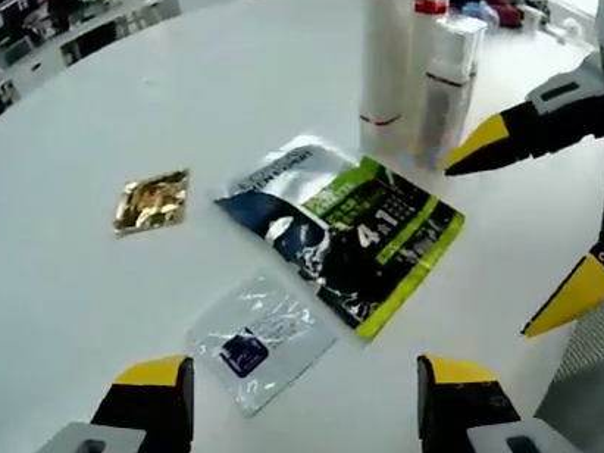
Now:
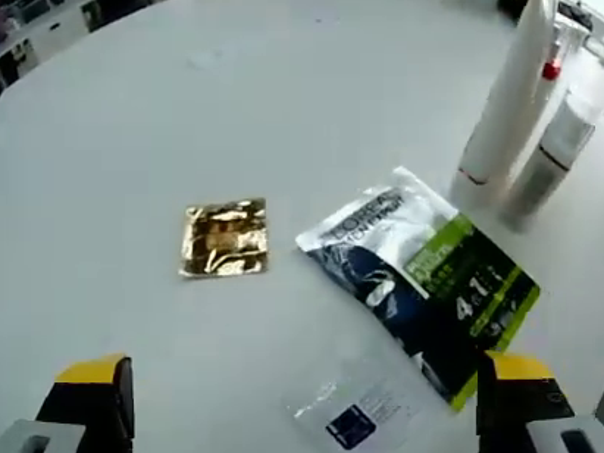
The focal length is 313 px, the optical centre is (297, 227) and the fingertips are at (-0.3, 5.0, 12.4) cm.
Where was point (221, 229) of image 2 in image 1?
[150, 194]
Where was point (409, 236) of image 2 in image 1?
[312, 180]
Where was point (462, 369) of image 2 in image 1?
[371, 299]
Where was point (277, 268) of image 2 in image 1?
[192, 218]
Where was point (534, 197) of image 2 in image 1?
[439, 127]
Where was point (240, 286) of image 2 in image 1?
[160, 236]
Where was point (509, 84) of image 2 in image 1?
[373, 20]
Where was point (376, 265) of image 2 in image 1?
[277, 205]
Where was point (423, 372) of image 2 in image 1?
[325, 299]
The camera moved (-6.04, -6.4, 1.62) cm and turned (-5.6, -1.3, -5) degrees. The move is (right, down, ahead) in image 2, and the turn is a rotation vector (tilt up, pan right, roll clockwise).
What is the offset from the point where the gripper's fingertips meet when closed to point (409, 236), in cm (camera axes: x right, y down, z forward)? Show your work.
Same point in image 1: (312, 180)
Lens distortion: small
With the camera's turn undone = (312, 180) rotated by (5.6, 1.3, 5) degrees = (325, 150)
Shift in y = 150 - 236 = -86 px
Pixels from centre = 150 - 227 = -77 px
Depth = (focal length × move down - pixels from centre × move ahead) / shift = (313 × (-6.4) - (-77) × 1.62) / (-86) = (-2003.2 - (-124.74)) / (-86) = -1878.46 / (-86) = 21.8 cm
Right of the camera ≈ 8.2 cm
Down from the camera ≈ 0.6 cm
Offset = (right, down, depth) - fingertips = (8.2, 0.6, 21.8) - (-0.3, 5.0, 12.4) = (8.5, -4.4, 9.4) cm
If I closed now, would that point be between the fingertips? no
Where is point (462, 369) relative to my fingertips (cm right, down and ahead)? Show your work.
Same point in image 1: (371, 299)
Lens distortion: too large to triangulate
Depth by eye ≈ 16.3 cm
Right of the camera ≈ 10.5 cm
Down from the camera ≈ 9.0 cm
Offset = (right, down, depth) - fingertips = (10.5, 9.0, 16.3) - (-0.3, 5.0, 12.4) = (10.8, 4.0, 3.9) cm
If I closed now, would that point be between the fingertips? no
